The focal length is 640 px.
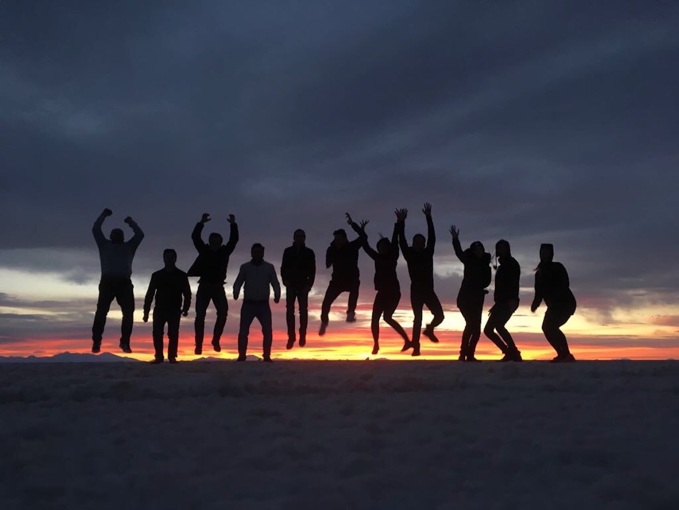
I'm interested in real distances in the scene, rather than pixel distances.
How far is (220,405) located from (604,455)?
2.61 metres

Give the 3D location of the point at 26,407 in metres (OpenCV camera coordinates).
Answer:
(-2.24, 1.09, 4.55)

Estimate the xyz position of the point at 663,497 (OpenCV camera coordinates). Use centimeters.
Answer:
(120, 90, 236)

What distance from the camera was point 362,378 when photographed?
20.0ft

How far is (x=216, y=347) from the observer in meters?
12.5

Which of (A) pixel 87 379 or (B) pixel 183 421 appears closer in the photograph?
(B) pixel 183 421

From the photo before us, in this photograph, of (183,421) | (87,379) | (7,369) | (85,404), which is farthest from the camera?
(7,369)

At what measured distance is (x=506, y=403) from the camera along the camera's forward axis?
4445mm

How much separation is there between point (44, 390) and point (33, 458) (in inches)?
95.8

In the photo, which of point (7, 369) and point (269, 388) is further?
point (7, 369)

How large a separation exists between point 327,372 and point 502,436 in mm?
3995

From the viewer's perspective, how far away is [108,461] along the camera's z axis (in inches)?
118

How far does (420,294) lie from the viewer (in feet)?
40.1

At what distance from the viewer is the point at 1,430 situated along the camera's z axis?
144 inches

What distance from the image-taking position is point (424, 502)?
238 centimetres

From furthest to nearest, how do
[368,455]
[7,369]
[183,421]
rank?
[7,369], [183,421], [368,455]

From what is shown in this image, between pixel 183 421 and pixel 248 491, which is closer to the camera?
pixel 248 491

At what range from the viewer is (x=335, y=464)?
2.87m

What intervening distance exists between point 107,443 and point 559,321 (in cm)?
882

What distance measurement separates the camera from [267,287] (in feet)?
36.3

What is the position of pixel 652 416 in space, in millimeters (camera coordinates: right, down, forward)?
(1904, 980, 3869)

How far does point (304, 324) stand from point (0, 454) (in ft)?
30.7

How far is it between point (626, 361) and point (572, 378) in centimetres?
427
